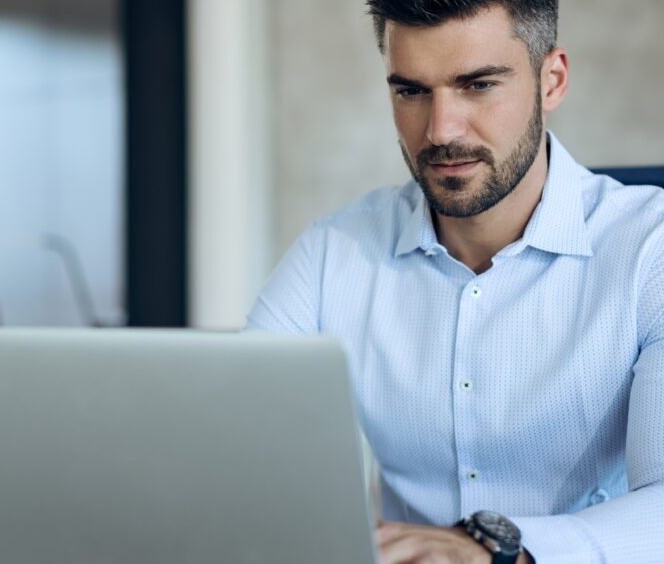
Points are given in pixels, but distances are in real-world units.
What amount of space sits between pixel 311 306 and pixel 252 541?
885 millimetres

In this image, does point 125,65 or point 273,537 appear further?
point 125,65

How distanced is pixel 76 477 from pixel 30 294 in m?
5.67

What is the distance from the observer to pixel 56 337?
0.85 m

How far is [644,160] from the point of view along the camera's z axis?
210 inches

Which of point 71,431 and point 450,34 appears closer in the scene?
point 71,431

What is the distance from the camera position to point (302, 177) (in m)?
6.46

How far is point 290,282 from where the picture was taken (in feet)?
5.54

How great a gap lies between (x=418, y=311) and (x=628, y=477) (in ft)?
1.34

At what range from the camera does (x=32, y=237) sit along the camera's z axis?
20.8ft

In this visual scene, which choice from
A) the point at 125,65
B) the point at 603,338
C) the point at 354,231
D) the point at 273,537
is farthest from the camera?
the point at 125,65

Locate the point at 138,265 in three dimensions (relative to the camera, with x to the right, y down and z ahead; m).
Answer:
(-0.96, -0.08, 6.39)

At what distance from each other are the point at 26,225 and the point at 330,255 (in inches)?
193

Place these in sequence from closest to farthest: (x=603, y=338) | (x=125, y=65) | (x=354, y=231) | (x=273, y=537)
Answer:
(x=273, y=537), (x=603, y=338), (x=354, y=231), (x=125, y=65)

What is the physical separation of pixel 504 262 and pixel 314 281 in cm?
27

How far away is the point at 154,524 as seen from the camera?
0.84 meters

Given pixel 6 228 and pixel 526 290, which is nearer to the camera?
pixel 526 290

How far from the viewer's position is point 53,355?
85cm

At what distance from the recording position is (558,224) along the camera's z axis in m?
1.54

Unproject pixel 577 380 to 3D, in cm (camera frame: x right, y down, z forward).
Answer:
(28, 11, 146)

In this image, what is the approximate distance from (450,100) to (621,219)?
0.26 meters

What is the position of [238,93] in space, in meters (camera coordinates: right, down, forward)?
(-0.47, -0.94, 6.42)

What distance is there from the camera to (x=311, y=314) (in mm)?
1683
